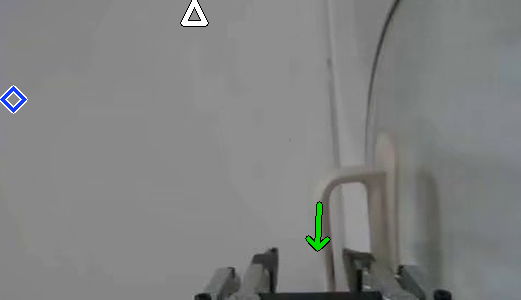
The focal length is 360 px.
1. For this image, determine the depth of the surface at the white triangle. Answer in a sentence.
The distance between the lens and the surface at the white triangle is 53.1 centimeters.
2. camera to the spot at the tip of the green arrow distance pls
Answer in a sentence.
The z-distance from the camera to the spot at the tip of the green arrow is 56.2 centimeters.
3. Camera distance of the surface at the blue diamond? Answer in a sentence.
The surface at the blue diamond sits 55.3 centimeters from the camera.
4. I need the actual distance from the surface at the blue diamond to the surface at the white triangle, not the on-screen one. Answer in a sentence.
In the real scene, the surface at the blue diamond and the surface at the white triangle are separated by 29.0 centimeters, point to point.
